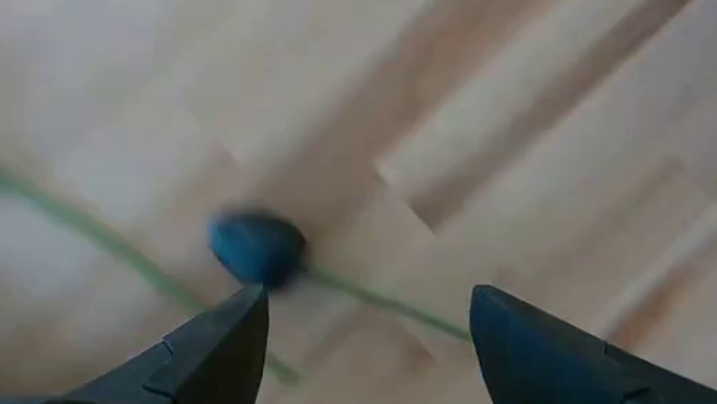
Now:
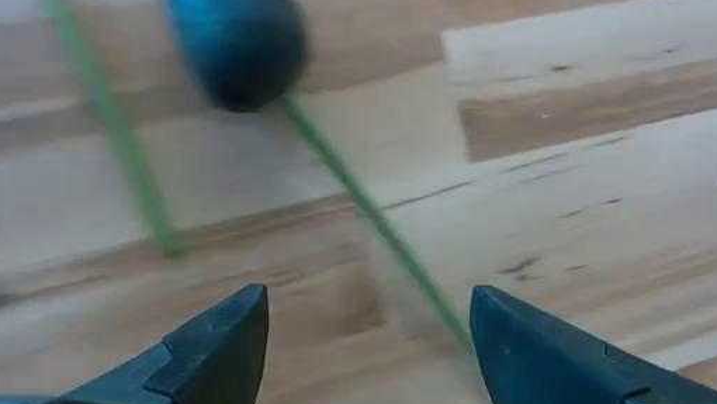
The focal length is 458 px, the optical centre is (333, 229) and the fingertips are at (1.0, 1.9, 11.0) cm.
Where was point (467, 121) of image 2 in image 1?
[420, 212]
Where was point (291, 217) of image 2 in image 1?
[349, 327]
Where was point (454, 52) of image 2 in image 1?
[389, 179]
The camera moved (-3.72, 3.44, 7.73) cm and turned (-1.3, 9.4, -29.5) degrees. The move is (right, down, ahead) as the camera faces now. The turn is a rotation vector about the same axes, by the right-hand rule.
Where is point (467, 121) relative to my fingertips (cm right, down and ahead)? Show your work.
In image 1: (420, 212)
Lens distortion: small
Corrected for the turn = (420, 212) rotated by (1.3, -9.4, 29.5) degrees = (347, 228)
Parallax in x = 347 - 467 = -120 px
Pixels from centre = 347 - 333 = 14 px
Depth = (focal length * move right - pixels from centre * move ahead) / parallax = (458 * (-3.72) - 14 * 7.73) / (-120) = (-1703.76 - 108.22) / (-120) = -1811.98 / (-120) = 15.1 cm
Right of the camera = (x - centre x) * depth / focal length = (467 - 333) * 15.1 / 458 = 4.4 cm
Down from the camera = (y - centre y) * depth / focal length = (121 - 229) * 15.1 / 458 = -3.6 cm
Offset = (right, down, depth) - fingertips = (4.4, -3.6, 15.1) - (1.0, 1.9, 11.0) = (3.4, -5.5, 4.1) cm
Between the fingers? no
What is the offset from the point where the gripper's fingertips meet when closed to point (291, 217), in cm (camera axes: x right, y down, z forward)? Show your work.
In image 1: (349, 327)
Lens distortion: small
Corrected for the turn = (349, 327) rotated by (1.3, -9.4, 29.5) degrees = (228, 294)
Parallax in y = 294 - 217 = 77 px
Pixels from centre = 294 - 229 = 65 px
Depth = (focal length * move down - pixels from centre * move ahead) / parallax = (458 * 3.44 - 65 * 7.73) / 77 = (1575.52 - 502.45) / 77 = 1073.07 / 77 = 13.9 cm
Right of the camera = (x - centre x) * depth / focal length = (291 - 333) * 13.9 / 458 = -1.3 cm
Down from the camera = (y - centre y) * depth / focal length = (217 - 229) * 13.9 / 458 = -0.4 cm
Offset = (right, down, depth) - fingertips = (-1.3, -0.4, 13.9) - (1.0, 1.9, 11.0) = (-2.3, -2.3, 2.9) cm
Between the fingers? no
